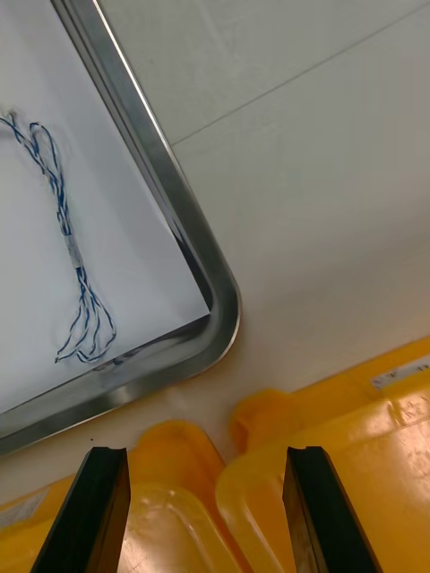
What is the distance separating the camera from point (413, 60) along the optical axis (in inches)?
7.18

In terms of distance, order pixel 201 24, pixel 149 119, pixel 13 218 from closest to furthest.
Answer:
pixel 149 119, pixel 201 24, pixel 13 218

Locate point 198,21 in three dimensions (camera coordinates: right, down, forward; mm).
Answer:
(-5, -141, 186)

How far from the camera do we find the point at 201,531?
0.550 feet

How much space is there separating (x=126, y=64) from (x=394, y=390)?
0.212 metres

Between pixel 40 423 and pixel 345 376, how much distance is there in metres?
0.181

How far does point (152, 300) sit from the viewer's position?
0.700ft

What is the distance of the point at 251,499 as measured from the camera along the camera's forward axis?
166mm

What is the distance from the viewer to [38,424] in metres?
0.205

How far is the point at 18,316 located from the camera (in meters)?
0.223

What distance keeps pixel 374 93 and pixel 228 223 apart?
10.3 cm

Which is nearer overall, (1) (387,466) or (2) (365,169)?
(2) (365,169)

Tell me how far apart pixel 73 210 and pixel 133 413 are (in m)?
0.135

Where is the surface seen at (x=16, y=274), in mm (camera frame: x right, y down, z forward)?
(-118, -7, 218)

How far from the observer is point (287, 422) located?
0.177 m

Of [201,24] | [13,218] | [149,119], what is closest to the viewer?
[149,119]

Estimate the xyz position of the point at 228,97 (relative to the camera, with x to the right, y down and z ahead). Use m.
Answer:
(0.012, -0.103, 0.192)

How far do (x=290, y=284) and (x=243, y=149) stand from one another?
82mm

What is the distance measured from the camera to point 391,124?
0.189 meters

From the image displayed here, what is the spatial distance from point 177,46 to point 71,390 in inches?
8.17

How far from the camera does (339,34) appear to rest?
0.182m

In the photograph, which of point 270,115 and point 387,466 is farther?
point 387,466
